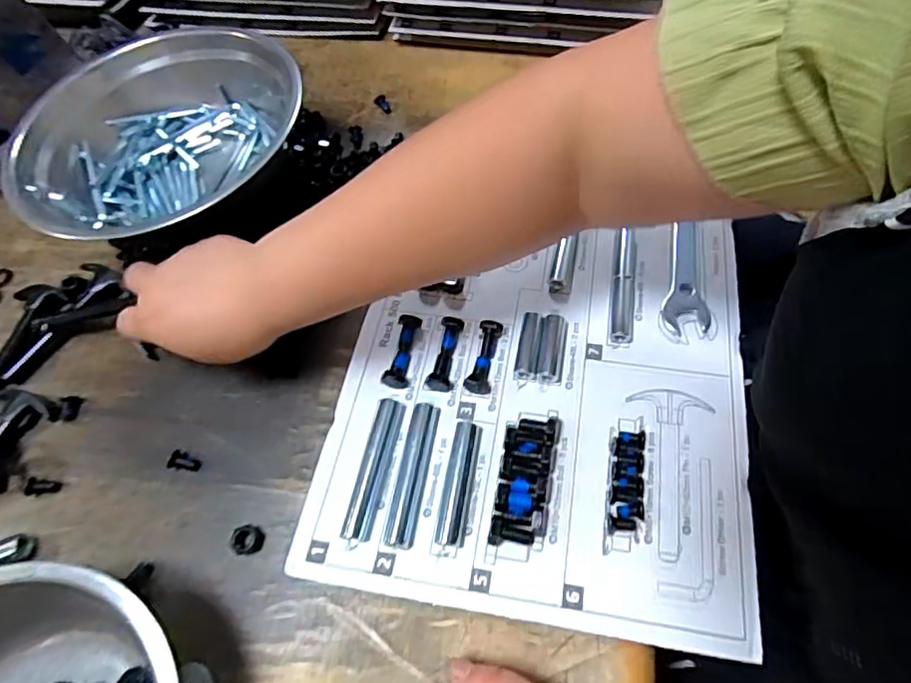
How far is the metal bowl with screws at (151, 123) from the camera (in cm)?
44.0
